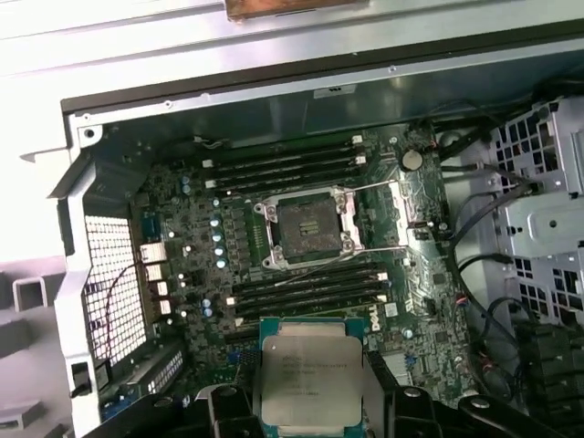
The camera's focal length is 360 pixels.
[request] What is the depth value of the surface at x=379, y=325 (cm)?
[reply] 36.4
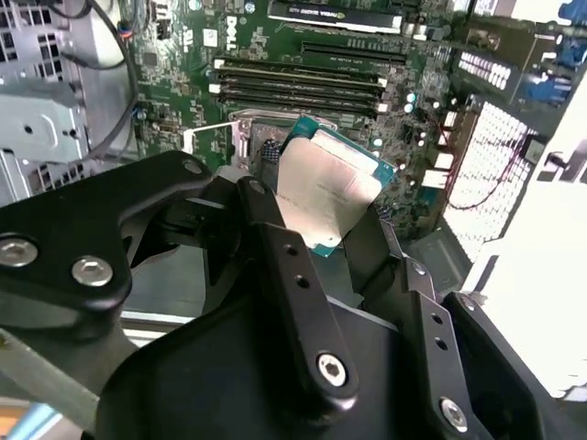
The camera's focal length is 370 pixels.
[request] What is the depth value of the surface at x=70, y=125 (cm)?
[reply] 26.9
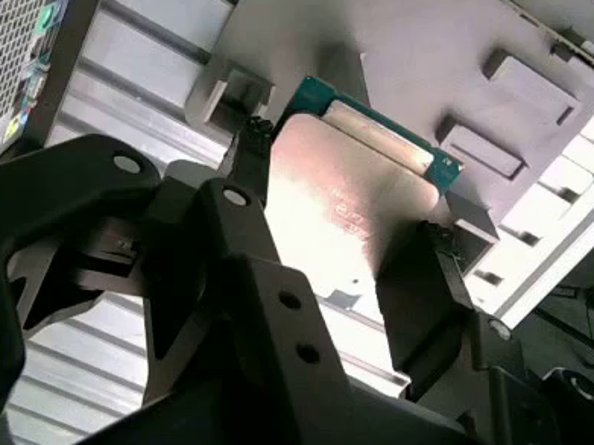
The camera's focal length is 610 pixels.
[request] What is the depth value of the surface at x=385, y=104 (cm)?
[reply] 36.9
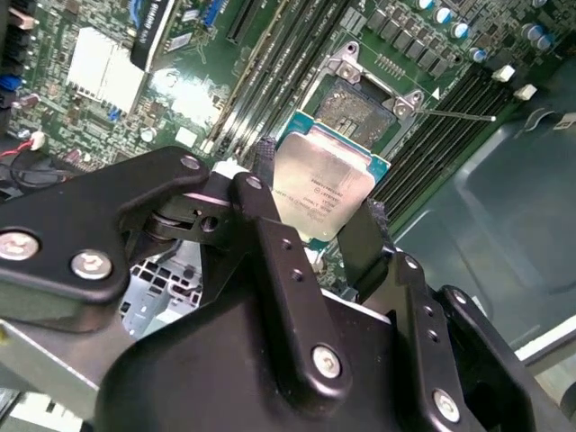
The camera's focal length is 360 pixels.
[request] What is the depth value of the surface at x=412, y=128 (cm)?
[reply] 25.5
